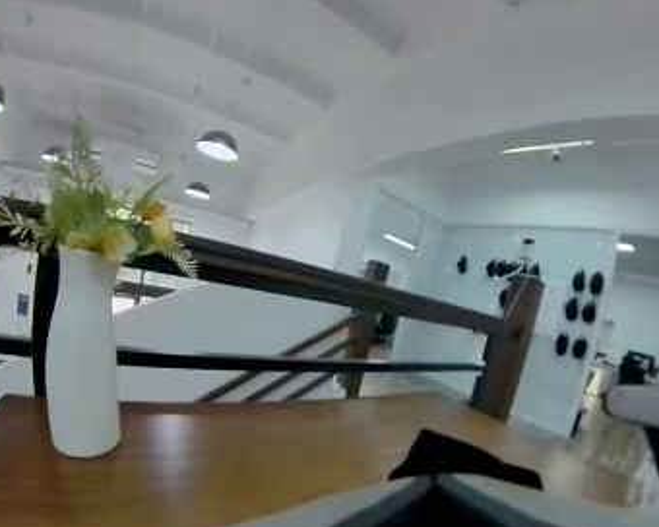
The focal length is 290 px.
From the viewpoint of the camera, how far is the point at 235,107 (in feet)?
14.504

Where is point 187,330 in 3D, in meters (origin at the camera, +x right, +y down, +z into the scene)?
(-0.943, 0.396, 1.913)

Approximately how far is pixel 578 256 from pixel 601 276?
366 mm

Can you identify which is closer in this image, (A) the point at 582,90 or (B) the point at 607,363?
(A) the point at 582,90

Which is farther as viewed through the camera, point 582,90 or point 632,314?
point 632,314

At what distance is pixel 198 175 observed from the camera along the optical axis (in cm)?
571.1

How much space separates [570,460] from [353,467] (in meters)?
0.499

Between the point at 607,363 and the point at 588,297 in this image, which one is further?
the point at 607,363

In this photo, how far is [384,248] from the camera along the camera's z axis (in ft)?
13.691

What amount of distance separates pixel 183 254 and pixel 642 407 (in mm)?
509

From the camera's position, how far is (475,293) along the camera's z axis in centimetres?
350.2

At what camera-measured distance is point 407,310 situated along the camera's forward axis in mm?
835

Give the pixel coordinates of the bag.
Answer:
(464, 464)

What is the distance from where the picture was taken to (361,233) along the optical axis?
3.661m

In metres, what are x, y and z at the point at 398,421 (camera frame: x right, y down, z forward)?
(0.135, 0.339, 0.558)

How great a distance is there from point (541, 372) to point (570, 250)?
58.12 inches

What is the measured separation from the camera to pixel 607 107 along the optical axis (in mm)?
1040

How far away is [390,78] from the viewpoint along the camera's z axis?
316.2 centimetres
